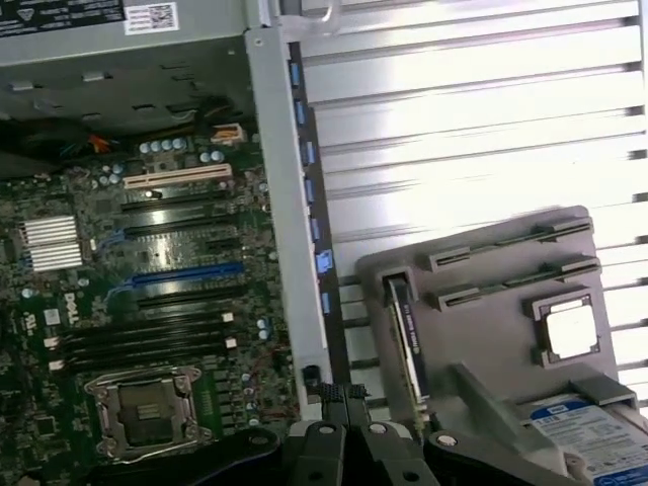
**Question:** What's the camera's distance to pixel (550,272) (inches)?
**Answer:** 13.8in

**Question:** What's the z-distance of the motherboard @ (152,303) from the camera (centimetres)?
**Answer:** 34.3cm

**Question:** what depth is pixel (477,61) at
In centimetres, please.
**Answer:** 35.4cm

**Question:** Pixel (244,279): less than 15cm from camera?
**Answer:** no

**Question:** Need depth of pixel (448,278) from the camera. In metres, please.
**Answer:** 0.356m

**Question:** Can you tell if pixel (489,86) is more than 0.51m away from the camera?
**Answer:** no

